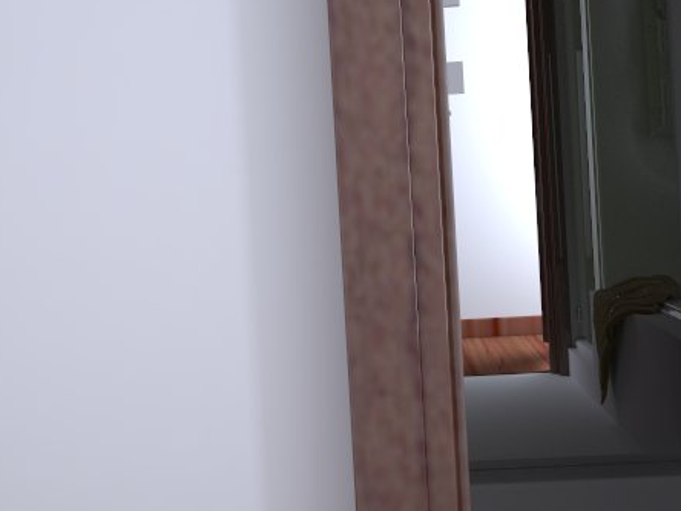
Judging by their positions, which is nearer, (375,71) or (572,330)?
(375,71)

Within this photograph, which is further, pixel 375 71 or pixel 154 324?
pixel 154 324

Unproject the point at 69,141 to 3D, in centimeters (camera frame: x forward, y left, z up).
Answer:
(112, 22, 9)

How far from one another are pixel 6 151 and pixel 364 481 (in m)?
0.40

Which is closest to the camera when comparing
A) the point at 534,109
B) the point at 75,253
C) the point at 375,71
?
the point at 375,71

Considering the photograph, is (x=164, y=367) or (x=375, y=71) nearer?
(x=375, y=71)

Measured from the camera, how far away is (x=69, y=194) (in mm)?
1122

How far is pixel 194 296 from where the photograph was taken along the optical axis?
112cm

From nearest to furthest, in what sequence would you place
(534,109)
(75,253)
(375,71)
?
(375,71) < (75,253) < (534,109)

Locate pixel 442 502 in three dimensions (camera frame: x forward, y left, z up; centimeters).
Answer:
(108, -8, -19)

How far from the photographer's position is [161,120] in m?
1.12

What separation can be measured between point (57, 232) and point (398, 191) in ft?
0.95

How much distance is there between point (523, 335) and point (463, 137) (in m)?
0.57

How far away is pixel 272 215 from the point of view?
1117 mm

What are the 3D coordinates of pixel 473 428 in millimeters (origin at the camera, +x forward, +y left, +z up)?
(3765, -364, -475)

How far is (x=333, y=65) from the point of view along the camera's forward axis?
1.06 metres

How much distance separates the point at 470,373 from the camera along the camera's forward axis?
3756 millimetres

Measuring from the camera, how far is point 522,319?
3.74 m

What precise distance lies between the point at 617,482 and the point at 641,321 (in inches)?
17.6

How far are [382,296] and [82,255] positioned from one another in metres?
0.26

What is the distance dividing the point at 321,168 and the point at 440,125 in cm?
10

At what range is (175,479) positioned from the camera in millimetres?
1132

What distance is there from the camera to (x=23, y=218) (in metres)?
1.12
